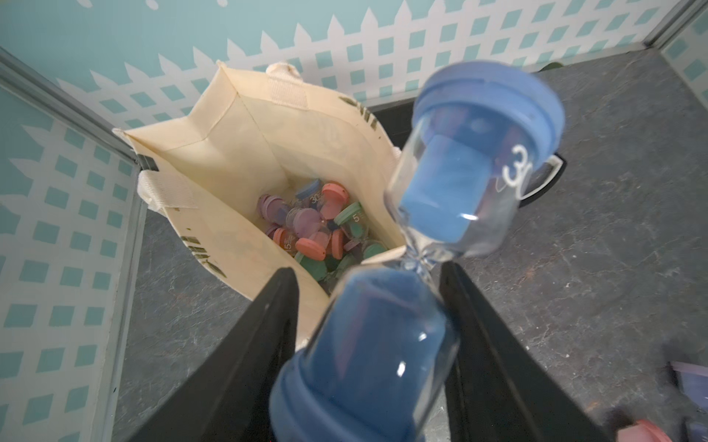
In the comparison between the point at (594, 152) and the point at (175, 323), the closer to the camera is the point at (175, 323).
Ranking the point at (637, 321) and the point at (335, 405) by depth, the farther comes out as the point at (637, 321).
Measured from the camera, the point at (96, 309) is 0.450 m away.
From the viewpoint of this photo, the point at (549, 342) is 0.375 m away.
